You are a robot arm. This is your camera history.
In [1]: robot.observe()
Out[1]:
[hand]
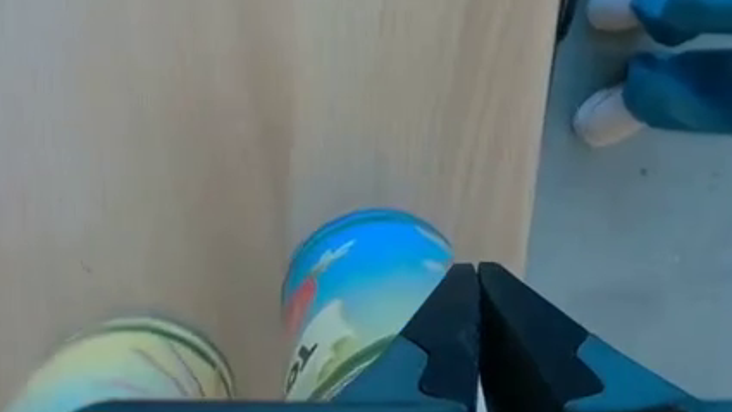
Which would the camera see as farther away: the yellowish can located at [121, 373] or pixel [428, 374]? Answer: the yellowish can located at [121, 373]
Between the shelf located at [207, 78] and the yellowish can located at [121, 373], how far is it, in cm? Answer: 9.2 centimetres
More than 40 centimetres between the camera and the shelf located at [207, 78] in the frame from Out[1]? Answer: no
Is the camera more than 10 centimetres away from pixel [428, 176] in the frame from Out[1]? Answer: yes
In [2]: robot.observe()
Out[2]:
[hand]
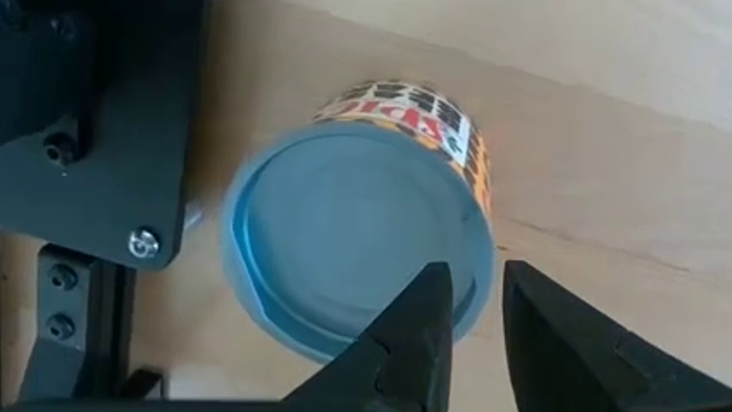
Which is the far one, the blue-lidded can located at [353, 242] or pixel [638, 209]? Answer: pixel [638, 209]
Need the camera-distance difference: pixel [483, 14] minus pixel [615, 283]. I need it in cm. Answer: -2.5 centimetres
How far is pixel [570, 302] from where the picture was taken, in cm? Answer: 8.3 centimetres
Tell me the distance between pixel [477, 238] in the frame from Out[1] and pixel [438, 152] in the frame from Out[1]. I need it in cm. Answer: 3.7 centimetres
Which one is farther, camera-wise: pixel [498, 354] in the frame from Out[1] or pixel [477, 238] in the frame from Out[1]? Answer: pixel [477, 238] in the frame from Out[1]
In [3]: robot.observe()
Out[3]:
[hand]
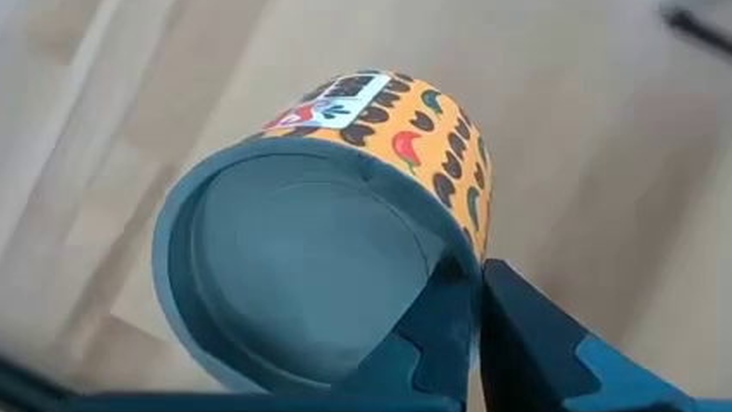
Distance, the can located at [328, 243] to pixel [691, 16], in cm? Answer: 34.6 centimetres
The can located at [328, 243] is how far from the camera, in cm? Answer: 11.8 centimetres
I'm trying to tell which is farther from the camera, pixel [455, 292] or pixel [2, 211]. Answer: pixel [2, 211]
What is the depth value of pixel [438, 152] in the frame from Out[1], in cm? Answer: 19.8 centimetres
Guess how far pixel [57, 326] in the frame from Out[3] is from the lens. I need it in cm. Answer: 38.9 centimetres
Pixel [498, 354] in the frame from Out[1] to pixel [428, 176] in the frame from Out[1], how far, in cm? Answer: 12.2 centimetres
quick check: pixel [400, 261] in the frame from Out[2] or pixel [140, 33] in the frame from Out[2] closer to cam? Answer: pixel [400, 261] in the frame from Out[2]
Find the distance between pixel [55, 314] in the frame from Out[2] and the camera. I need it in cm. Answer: 19.3 centimetres
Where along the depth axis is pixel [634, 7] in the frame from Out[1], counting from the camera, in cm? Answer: 103.2 centimetres
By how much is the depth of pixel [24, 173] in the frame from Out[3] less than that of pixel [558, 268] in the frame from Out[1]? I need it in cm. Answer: 89.1 centimetres
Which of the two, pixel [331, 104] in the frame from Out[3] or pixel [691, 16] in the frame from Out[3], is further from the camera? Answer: pixel [691, 16] in the frame from Out[3]
